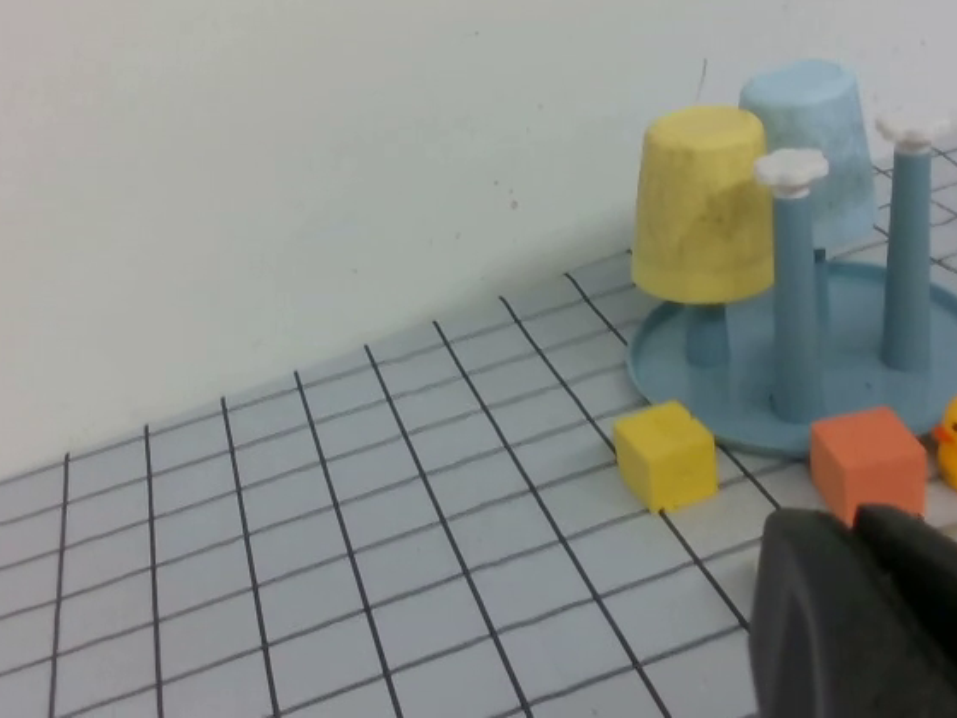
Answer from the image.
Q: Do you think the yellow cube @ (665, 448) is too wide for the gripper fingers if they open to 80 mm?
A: Nope
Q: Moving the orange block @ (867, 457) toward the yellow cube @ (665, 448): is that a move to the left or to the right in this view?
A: left
